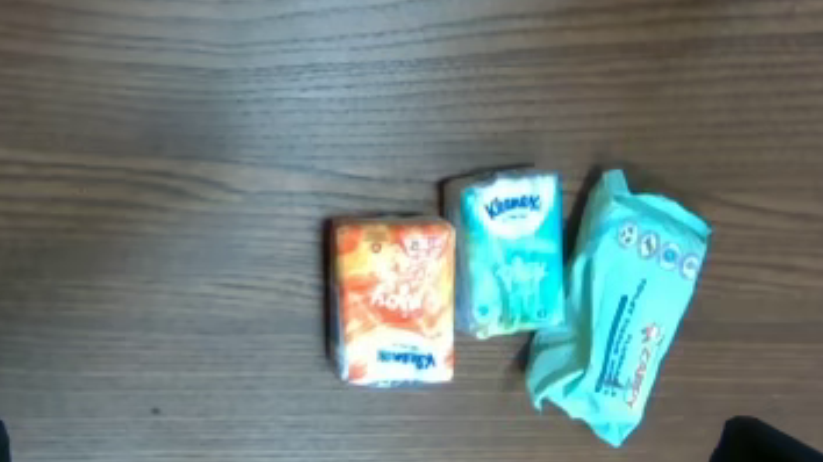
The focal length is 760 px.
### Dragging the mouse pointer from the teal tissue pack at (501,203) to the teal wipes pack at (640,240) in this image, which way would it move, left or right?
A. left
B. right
B. right

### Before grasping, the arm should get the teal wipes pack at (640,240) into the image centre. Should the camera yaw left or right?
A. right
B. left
A. right

